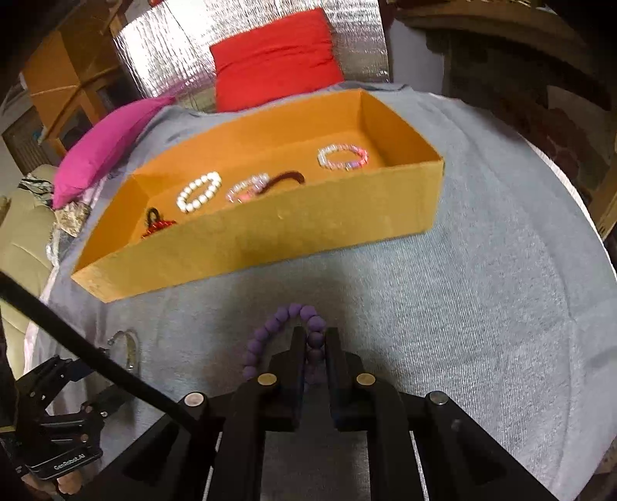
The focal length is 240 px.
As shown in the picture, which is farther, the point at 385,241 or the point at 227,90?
the point at 227,90

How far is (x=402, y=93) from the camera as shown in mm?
363

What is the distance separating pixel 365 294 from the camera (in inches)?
6.02

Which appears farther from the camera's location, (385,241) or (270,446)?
(385,241)

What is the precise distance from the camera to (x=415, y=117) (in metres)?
0.27

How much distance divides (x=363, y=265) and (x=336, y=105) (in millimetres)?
219

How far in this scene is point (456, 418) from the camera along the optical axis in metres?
0.06

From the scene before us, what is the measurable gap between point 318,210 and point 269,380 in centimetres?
9.9

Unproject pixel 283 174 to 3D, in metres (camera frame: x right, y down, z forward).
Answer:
(-0.029, -0.098, 0.222)

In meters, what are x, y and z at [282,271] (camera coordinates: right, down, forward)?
(-0.023, 0.000, 0.176)

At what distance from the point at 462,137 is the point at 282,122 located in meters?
0.23

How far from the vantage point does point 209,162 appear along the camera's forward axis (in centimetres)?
28.9

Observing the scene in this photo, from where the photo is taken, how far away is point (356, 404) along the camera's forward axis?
7.1 centimetres

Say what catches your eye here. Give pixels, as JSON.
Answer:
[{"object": "purple bead bracelet", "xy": [284, 339]}]

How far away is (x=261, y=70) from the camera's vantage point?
1.666 ft

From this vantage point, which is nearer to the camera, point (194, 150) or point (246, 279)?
point (246, 279)

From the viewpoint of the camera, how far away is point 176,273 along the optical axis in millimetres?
177

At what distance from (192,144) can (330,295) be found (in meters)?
0.28
